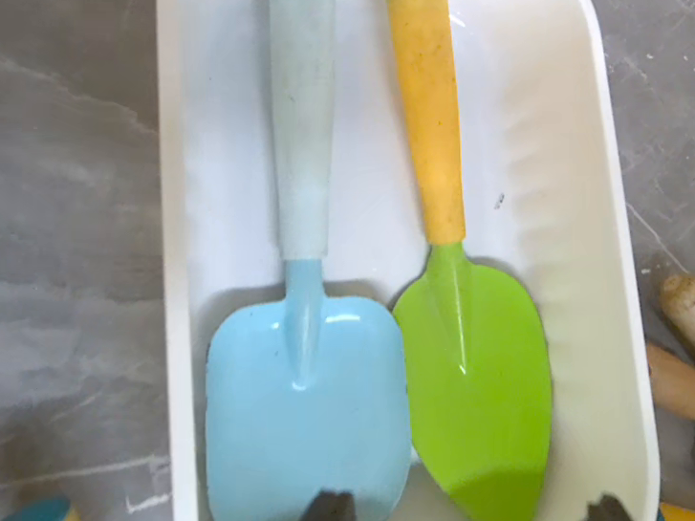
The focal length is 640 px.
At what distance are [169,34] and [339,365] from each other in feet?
0.418

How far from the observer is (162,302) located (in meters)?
0.245

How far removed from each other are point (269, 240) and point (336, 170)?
0.124 ft

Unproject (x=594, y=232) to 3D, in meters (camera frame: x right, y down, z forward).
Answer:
(0.101, -0.011, 0.249)

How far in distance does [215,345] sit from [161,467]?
43mm

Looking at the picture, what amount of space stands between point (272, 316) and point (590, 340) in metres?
0.126

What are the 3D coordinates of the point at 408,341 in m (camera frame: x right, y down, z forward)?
(0.027, 0.030, 0.266)

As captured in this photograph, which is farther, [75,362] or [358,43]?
[358,43]

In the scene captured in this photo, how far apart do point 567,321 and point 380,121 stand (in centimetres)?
11.3

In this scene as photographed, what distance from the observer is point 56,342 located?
0.235 metres

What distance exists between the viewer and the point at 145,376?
9.54 inches

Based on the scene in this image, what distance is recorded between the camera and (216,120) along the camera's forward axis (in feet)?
0.819

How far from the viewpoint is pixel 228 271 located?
249mm

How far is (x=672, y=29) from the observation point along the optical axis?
0.338 meters

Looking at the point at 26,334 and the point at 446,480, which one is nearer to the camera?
the point at 26,334

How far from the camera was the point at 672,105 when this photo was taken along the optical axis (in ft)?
1.093

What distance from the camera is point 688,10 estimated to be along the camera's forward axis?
344mm

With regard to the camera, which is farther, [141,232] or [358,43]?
[358,43]

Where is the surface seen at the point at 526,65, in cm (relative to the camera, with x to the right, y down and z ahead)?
(8.0, -8.1, 26.8)

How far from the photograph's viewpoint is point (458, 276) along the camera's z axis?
0.882ft

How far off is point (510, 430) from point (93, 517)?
0.152m
